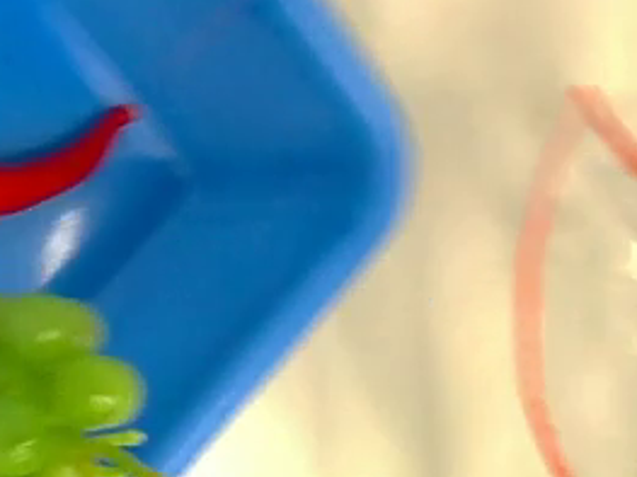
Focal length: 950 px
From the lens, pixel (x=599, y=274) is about 0.637 m away.
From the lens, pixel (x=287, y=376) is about 0.510 m away.
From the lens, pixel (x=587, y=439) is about 0.641 m away.
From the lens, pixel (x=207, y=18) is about 0.388 m away.
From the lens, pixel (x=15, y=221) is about 0.426 m away.
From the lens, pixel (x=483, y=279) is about 0.584 m away.
